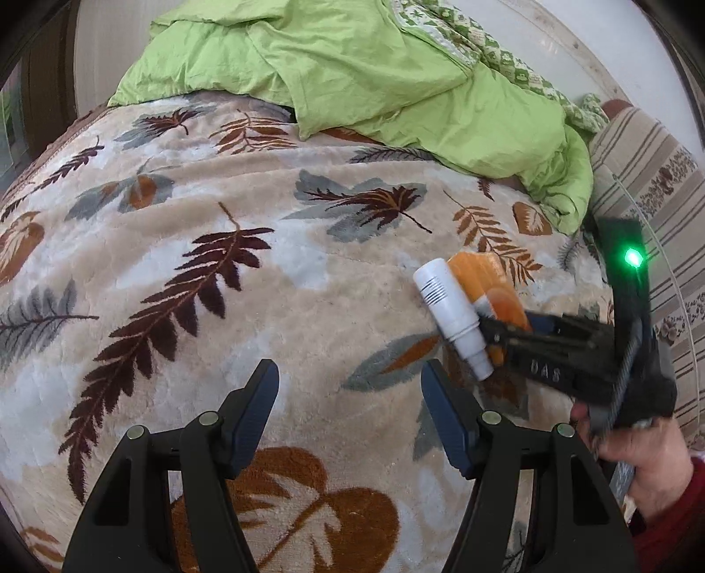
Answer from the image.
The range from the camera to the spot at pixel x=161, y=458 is 56mm.
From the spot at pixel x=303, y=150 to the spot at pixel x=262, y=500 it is 334mm.
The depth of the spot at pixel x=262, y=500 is 102mm.
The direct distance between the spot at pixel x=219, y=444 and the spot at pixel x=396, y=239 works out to 218mm.
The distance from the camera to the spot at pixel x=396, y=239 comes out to 245mm.
